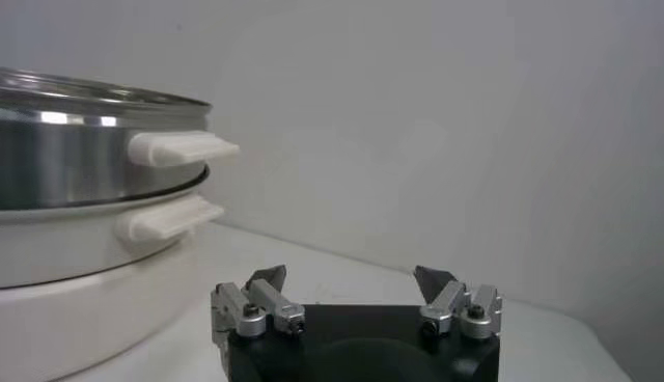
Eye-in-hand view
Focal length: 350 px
What is the depth value of the steamer at (72, 140) in cm? Say it as you would aloud.
=> twenty-two centimetres
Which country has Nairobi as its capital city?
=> Kenya
How far is the surface at (597, 51) away from the steamer at (72, 140) in cm? Say it as you would aloud.
=> fifty-seven centimetres
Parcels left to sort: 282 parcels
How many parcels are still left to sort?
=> There are 282 parcels left to sort.
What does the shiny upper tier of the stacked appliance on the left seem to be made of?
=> Polished metal, likely stainless steel
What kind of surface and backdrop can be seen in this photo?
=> There is a plain white surface in front of a pale, bare wall.
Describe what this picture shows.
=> A robot gripper with two metal-jointed fingers is at the bottom of the view, with a stacked, round steamer-like appliance on the left, on a white surface by a pale wall.
